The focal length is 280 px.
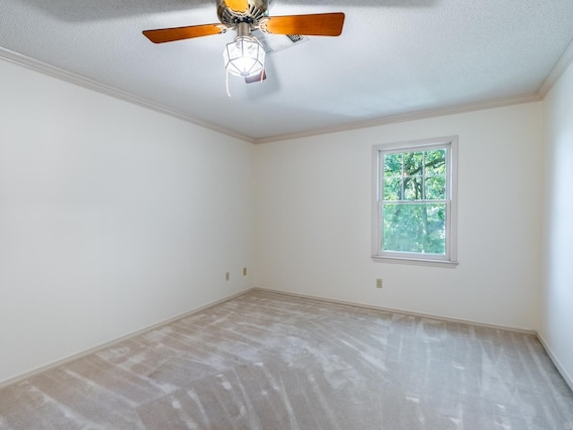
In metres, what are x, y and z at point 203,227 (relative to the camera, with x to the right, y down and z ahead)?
(-1.11, 0.16, 3.79)

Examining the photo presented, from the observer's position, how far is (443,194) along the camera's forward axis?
137 inches

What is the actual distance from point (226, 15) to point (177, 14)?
44 centimetres

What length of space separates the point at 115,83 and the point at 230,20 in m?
1.68

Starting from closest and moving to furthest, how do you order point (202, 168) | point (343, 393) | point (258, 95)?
point (343, 393), point (258, 95), point (202, 168)

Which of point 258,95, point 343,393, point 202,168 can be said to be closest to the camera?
point 343,393

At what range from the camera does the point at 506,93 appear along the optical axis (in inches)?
114

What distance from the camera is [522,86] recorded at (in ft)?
8.98

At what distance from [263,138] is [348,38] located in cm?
275

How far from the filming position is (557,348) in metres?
2.38

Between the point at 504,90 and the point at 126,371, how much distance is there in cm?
428

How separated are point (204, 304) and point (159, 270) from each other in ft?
2.85

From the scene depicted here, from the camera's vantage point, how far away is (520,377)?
2.21 meters

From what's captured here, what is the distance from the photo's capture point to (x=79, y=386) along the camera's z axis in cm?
208

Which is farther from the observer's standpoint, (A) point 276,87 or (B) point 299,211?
(B) point 299,211

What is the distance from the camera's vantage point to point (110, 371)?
228 cm

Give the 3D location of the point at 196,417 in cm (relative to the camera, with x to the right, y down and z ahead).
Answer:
(-56, 126, 176)

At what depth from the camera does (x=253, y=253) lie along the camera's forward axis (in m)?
4.73

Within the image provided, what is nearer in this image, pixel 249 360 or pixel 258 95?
pixel 249 360

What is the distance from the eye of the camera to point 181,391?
2.02 metres

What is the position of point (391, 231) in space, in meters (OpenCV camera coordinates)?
(1.38, 0.21, 3.77)

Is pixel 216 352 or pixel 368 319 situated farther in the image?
pixel 368 319

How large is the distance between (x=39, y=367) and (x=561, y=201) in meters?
4.48
